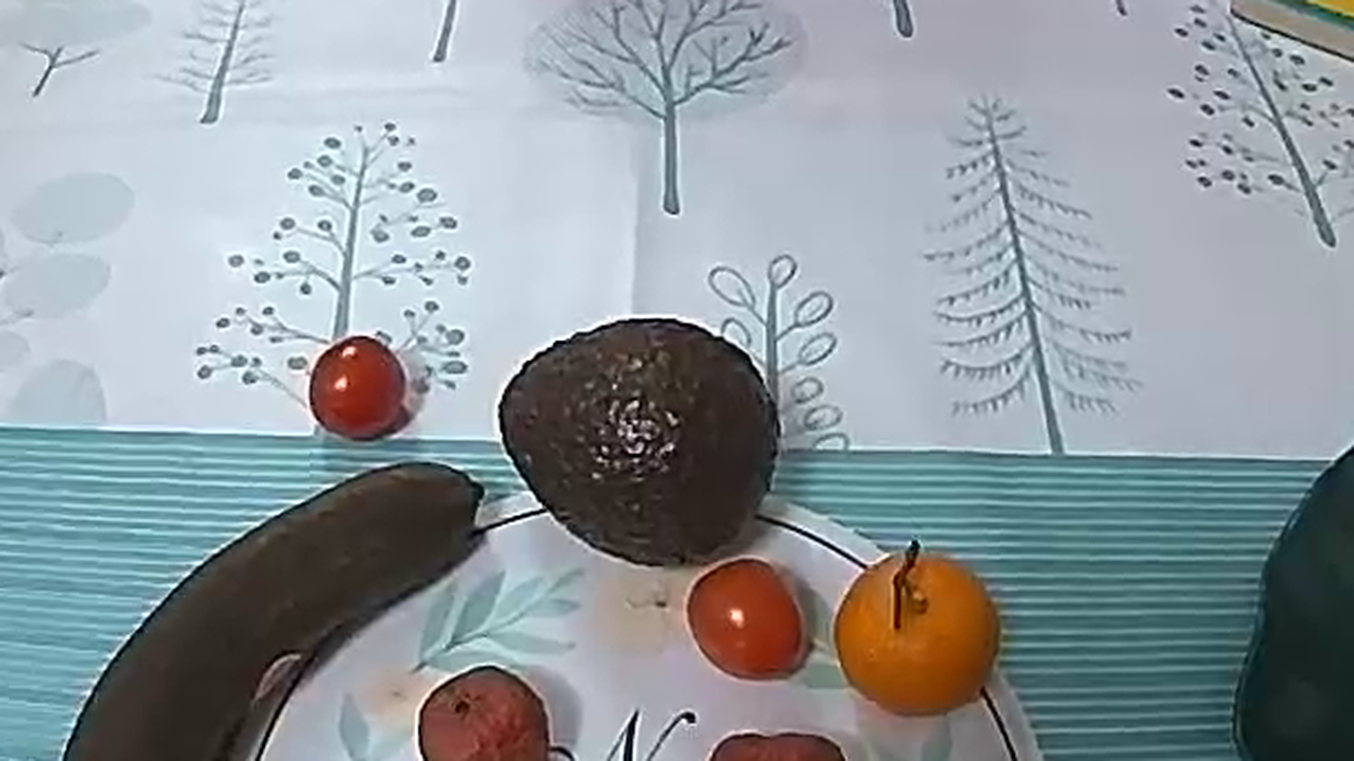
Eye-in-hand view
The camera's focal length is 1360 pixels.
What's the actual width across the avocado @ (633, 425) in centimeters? Around 6.5 cm across.
